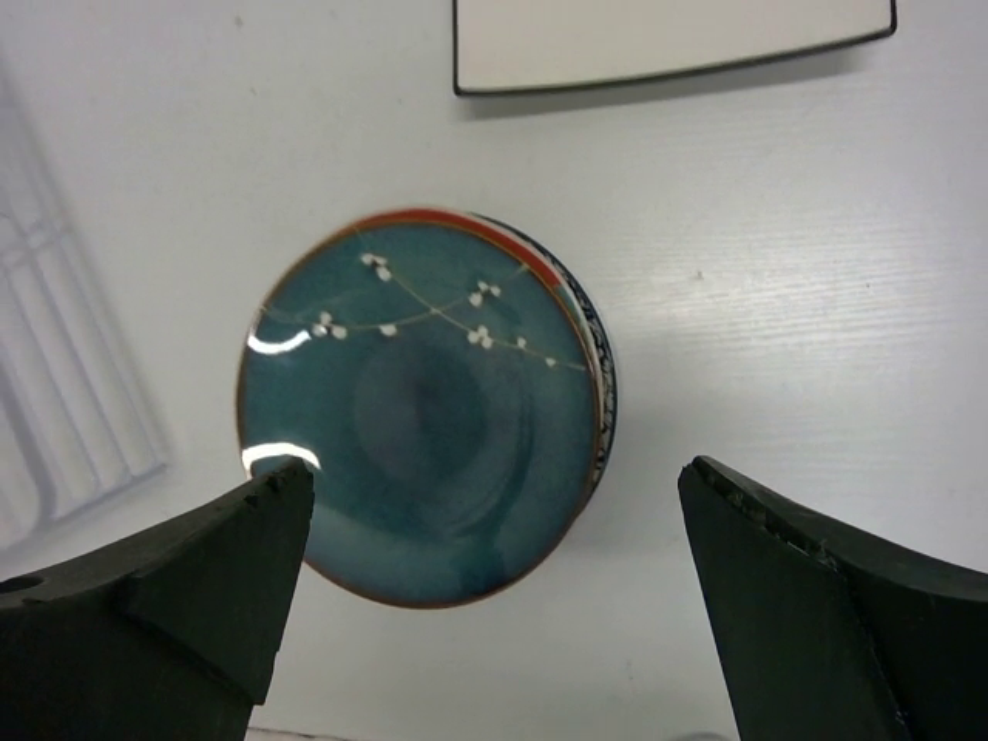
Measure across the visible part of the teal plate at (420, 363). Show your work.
Actual span: about 20.8 cm
Edge pixels: (321, 245), (530, 570)
Span in the image = sqrt((530 - 321)^2 + (570 - 245)^2) = 386 px
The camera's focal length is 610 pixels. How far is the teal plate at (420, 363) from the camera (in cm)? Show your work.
Depth = focal length * actual span / span in the image = 610 * 20.8 / 386 = 32.9 cm
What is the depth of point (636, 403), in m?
0.34
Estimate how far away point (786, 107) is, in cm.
31.2
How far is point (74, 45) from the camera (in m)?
0.43
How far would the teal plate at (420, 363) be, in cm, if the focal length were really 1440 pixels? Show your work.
Depth = focal length * actual span / span in the image = 1440 * 20.8 / 386 = 77.6 cm
